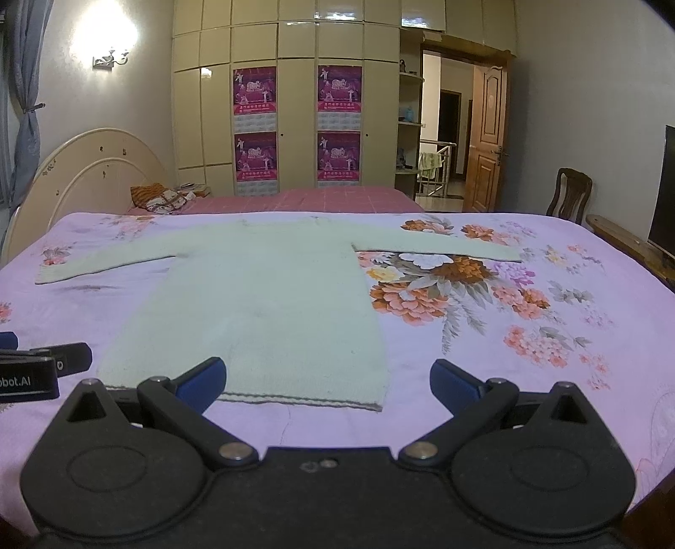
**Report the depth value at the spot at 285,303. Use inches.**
Depth: 18.4 in.

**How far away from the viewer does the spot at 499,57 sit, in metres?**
Roughly 2.190 m.

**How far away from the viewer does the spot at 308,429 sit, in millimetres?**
I'd estimate 277 mm.

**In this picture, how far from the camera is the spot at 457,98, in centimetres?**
Around 566.4 cm.

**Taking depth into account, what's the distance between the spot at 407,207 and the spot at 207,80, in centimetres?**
~211.9 cm

